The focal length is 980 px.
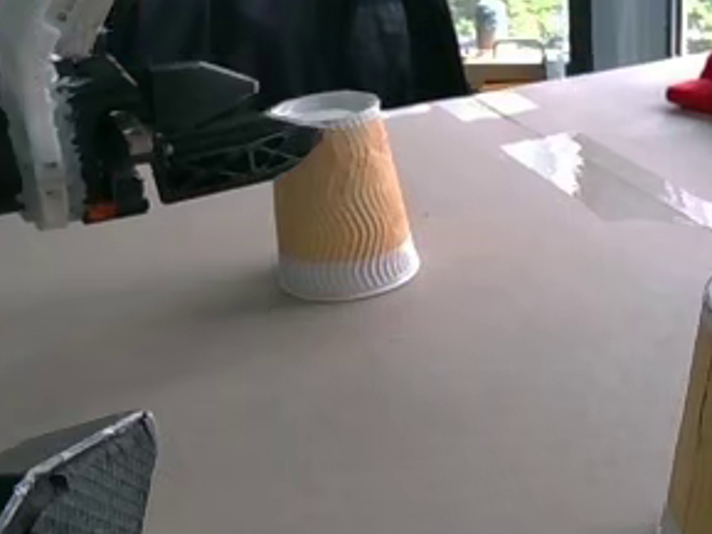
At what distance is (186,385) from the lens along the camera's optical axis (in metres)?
0.403

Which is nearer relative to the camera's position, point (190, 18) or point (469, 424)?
point (469, 424)

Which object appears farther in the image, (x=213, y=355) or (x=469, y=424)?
(x=213, y=355)

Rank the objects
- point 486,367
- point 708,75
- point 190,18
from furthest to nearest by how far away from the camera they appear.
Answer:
point 190,18 → point 708,75 → point 486,367

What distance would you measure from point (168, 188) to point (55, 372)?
0.311 feet

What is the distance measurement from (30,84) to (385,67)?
0.705 meters

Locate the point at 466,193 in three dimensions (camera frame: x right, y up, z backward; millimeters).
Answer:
(65, 43, -581)

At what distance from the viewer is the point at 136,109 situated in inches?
15.61

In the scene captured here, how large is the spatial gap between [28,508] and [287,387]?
319mm

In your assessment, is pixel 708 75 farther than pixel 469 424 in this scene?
Yes

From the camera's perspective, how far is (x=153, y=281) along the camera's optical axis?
0.517 meters

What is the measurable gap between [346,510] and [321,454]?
3.6 cm

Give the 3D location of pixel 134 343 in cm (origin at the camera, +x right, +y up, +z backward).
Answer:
(-9.9, -3.5, -44.5)

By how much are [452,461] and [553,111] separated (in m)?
0.443

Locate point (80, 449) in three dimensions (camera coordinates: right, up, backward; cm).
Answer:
(-2.4, -1.6, -8.5)

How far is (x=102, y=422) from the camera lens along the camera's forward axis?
9.5cm

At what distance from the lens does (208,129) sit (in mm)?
409

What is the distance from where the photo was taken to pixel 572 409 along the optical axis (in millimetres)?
353

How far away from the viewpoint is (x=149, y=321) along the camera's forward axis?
0.468 m

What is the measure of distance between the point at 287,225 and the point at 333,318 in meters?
0.052

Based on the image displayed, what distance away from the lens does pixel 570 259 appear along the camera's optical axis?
0.474 m

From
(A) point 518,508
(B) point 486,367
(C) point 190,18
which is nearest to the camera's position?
(A) point 518,508

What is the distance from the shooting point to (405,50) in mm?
1046
